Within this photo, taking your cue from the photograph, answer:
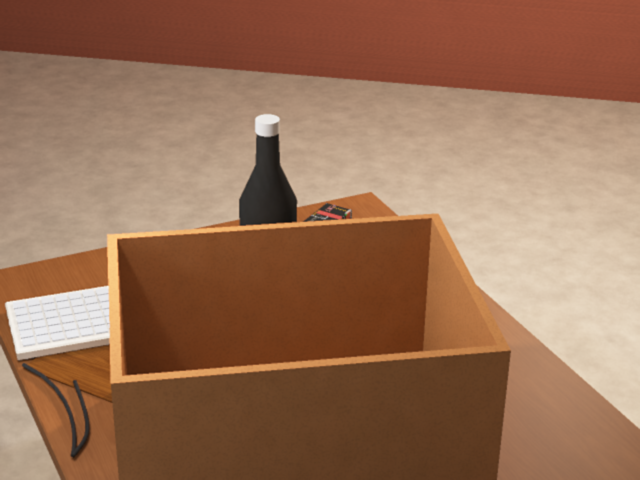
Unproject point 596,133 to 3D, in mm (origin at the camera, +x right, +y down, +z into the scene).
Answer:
(852, -328, 3769)

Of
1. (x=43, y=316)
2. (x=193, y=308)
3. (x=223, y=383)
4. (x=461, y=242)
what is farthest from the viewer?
(x=461, y=242)

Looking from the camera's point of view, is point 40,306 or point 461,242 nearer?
point 40,306

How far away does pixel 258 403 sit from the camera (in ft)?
3.995

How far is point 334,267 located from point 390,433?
29.1cm

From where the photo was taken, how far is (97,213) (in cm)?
326.4

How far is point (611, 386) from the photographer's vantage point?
102.71 inches

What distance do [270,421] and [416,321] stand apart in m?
0.375

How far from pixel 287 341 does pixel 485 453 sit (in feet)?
1.108

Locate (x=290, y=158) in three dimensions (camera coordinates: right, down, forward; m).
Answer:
(-0.086, -0.239, 3.581)

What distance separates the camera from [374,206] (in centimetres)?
199.1

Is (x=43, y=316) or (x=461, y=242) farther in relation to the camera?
(x=461, y=242)

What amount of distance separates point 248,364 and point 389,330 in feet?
0.603

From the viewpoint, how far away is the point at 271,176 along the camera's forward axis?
1.555 metres

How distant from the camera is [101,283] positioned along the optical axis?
5.801ft

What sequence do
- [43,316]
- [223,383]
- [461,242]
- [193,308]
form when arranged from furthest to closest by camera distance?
[461,242] > [43,316] > [193,308] > [223,383]

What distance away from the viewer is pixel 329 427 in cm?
124.7

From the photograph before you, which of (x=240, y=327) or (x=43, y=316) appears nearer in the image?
(x=240, y=327)

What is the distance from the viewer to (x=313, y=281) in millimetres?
1500

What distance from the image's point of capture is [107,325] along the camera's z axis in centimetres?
164.1

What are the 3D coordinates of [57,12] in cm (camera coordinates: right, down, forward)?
(-90.5, -78.4, 421.6)

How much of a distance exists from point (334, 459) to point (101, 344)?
47.4 centimetres

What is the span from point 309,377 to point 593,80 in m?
2.984
